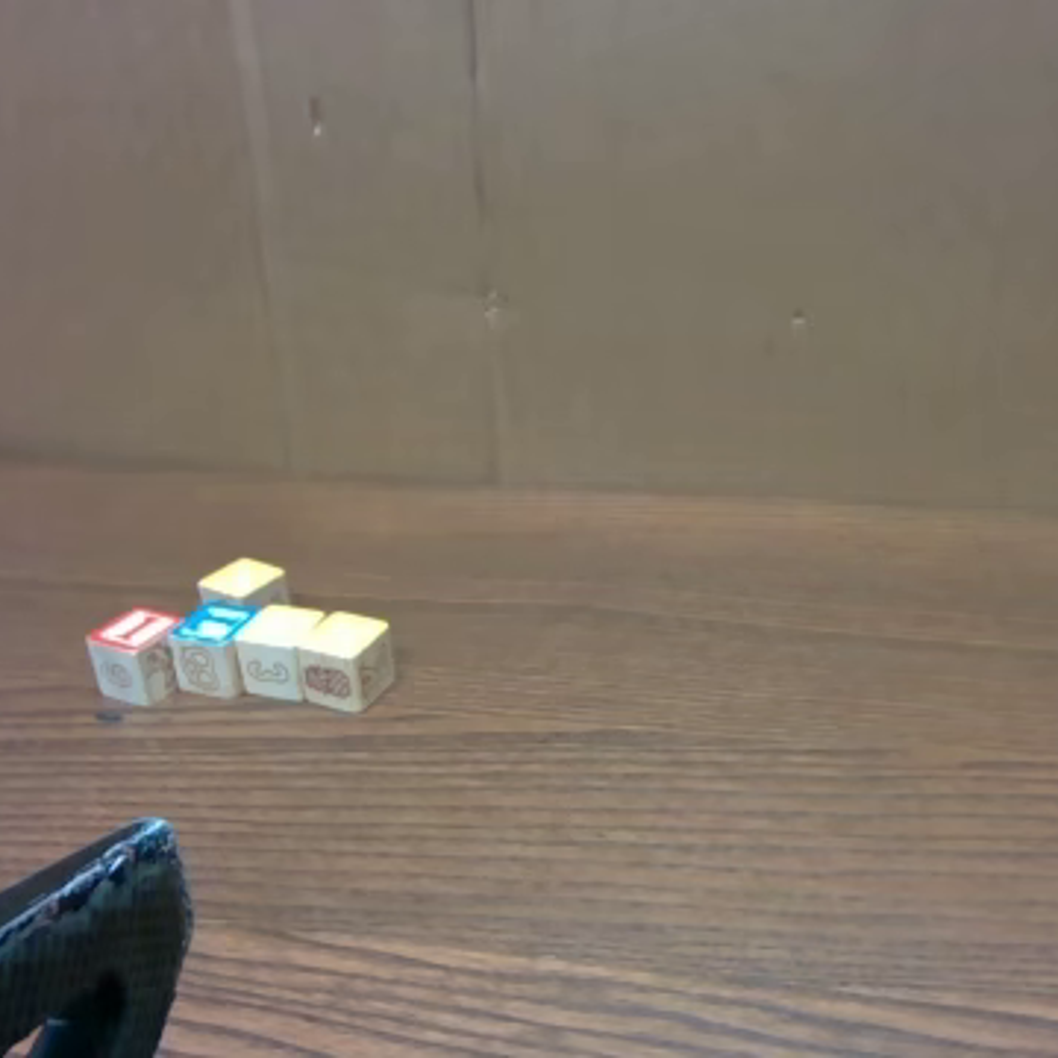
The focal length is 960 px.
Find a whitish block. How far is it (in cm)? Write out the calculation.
Location: (130, 650)
Endpoints: (130, 700), (134, 612)
Apparent size = √((134 - 130)² + (700 - 612)²) = 88 px
Physical size ≈ 3.9 cm
Distance = focal length · physical size / apparent size = 960 · 3.9 / 88 = 42.5 cm
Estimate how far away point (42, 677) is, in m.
0.44
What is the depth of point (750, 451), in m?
0.62
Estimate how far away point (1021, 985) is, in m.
0.30
